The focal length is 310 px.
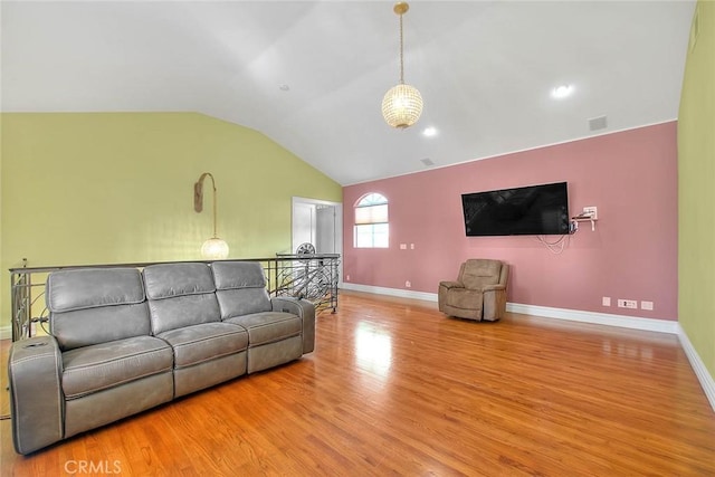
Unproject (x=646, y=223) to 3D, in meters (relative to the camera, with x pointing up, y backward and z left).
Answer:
(0.20, -4.19, -3.96)

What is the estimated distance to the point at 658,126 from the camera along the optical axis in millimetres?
4117

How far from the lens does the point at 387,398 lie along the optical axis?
7.92ft

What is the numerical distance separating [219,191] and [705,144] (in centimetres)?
652

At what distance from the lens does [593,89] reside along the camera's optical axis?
3820 millimetres

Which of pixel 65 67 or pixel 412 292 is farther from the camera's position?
pixel 412 292

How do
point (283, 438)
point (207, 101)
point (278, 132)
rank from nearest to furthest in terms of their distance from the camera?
point (283, 438), point (207, 101), point (278, 132)

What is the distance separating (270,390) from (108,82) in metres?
4.34

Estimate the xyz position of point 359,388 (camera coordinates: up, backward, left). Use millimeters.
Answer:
(-1267, -2588, -14)

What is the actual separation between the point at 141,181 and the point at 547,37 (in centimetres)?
603

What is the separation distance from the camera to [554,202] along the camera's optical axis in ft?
15.6

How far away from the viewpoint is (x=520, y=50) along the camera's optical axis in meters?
3.49

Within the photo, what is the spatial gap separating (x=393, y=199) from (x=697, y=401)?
5601mm

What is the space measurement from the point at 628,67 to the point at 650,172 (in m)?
1.57

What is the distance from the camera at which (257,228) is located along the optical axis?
6.55m

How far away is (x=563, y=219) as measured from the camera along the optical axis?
4707 mm

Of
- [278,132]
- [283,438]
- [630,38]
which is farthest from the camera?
[278,132]

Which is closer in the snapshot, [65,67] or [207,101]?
[65,67]

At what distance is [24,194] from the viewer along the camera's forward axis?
4.12 m

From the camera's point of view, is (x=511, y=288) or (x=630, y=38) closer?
(x=630, y=38)

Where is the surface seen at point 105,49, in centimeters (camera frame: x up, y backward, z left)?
(205, -331, 273)

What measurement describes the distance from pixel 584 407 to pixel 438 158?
4.74 m

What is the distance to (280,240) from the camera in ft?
22.8
